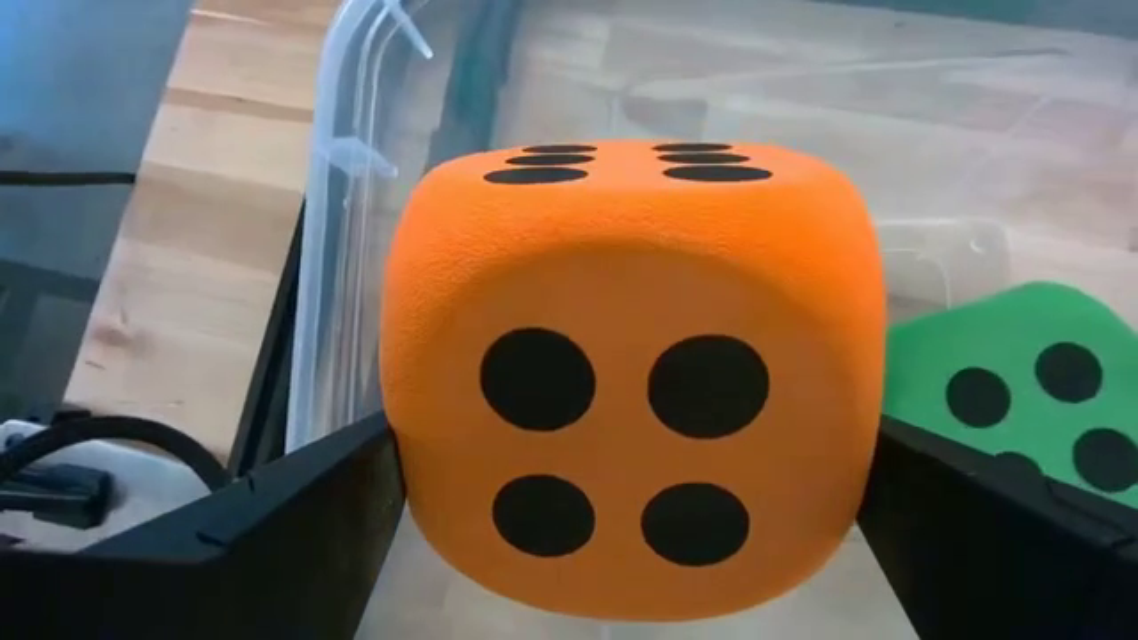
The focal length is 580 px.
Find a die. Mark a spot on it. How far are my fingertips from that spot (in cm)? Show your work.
Where the fingertips would meet: pixel (627, 425), depth ≈ 11.0 cm
Die: pixel (633, 301), depth ≈ 8.0 cm
Ahead = object depth − fingertip depth = 8.0 − 11.0 = -3.0 cm
Right of the fingertips ≈ -0.2 cm
Down from the fingertips ≈ -2.2 cm
Straight-line distance = √(ahead² + right² + down²) = √((-3.0)² + (-0.2)² + (-2.2)²) = 3.7 cm
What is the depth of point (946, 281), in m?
0.248
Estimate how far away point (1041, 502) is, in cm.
6.7
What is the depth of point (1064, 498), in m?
0.068
